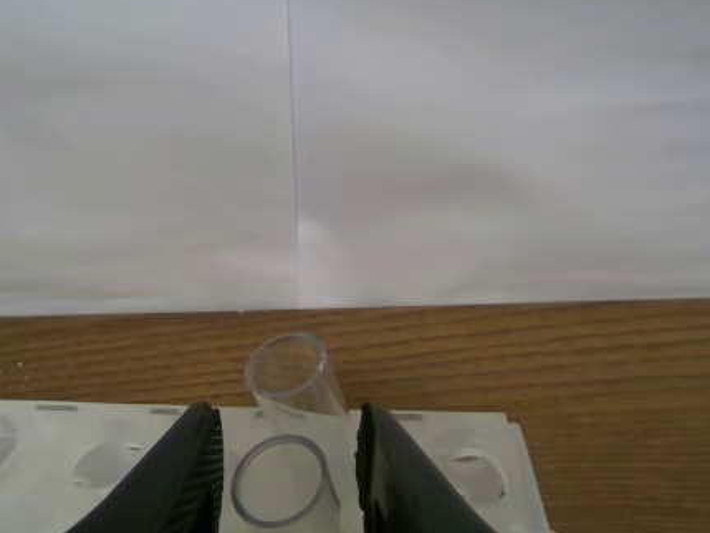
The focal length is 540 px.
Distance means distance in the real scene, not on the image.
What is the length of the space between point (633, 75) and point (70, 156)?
250 mm

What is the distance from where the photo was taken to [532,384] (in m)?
0.27

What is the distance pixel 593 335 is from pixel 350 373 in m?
0.13

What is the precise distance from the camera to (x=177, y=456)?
8.0 centimetres

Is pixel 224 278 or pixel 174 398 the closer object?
pixel 174 398

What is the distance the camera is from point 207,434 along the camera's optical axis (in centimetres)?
8.9

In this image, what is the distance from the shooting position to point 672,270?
30.8cm

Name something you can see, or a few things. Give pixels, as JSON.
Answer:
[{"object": "white test tube rack", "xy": [9, 462]}]

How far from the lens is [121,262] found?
0.28 m

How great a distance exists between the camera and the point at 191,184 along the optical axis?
25.3cm

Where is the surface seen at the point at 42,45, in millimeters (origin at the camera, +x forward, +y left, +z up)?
(210, 129, 92)

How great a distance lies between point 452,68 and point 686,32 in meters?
0.09

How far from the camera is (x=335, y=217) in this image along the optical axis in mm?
270

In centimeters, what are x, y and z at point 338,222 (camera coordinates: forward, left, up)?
(27.2, 0.9, 2.2)

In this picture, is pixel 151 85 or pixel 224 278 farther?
pixel 224 278

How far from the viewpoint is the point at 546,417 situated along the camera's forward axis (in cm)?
25.3

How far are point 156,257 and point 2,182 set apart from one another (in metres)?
0.08

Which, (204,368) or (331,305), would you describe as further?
(331,305)
